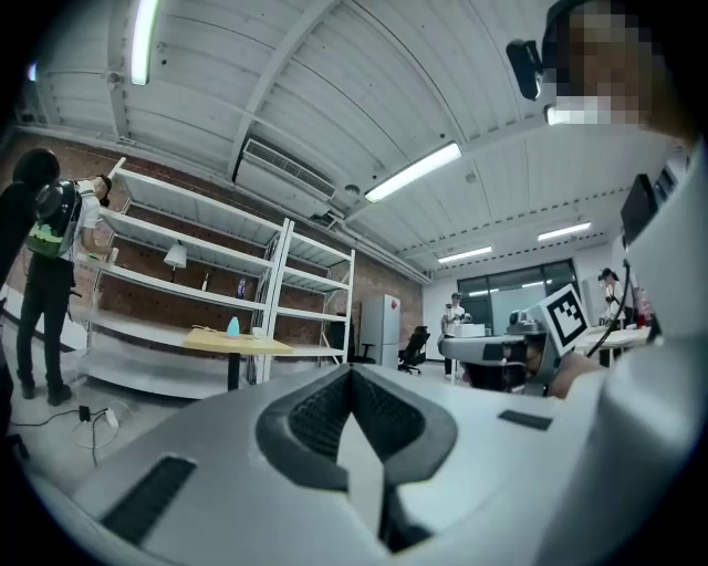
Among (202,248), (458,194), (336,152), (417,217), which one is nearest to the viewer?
(202,248)

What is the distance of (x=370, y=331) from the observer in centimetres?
285.6

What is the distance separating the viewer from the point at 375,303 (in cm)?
293.0

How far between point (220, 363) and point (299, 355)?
3.281 feet

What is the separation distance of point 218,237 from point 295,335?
1673 millimetres

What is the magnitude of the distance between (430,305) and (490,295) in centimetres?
185.8

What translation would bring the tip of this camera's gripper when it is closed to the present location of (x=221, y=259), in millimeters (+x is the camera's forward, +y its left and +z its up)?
(1408, 1414, 309)

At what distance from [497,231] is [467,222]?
62.4cm

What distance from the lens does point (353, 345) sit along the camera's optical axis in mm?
2646

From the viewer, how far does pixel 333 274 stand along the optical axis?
2942mm

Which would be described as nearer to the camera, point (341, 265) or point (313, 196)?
point (313, 196)

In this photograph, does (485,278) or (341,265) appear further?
(485,278)

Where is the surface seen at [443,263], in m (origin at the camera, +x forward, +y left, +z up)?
(4.606, -2.683, 0.577)

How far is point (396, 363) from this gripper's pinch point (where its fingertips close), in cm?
316.3

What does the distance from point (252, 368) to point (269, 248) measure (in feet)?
4.975

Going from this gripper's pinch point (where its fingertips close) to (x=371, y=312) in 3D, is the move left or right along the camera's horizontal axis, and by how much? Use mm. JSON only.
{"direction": "right", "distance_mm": 319}

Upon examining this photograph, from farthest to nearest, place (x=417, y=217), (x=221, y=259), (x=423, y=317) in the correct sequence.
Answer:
(x=423, y=317), (x=417, y=217), (x=221, y=259)

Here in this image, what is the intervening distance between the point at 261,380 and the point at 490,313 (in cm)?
546.5

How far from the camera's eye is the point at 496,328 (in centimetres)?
373.6

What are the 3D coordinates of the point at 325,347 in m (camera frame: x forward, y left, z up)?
(2.183, 0.370, -0.888)

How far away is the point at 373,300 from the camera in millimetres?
2983

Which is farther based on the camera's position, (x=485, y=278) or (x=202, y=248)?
(x=485, y=278)

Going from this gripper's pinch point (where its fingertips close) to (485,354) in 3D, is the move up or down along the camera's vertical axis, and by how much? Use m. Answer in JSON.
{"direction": "down", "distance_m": 0.026}

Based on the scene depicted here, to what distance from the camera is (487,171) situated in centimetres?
165.8

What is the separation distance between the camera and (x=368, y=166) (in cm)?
193.0

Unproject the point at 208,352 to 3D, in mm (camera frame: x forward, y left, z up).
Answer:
(1458, 1627, -782)

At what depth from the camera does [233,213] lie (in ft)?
4.470
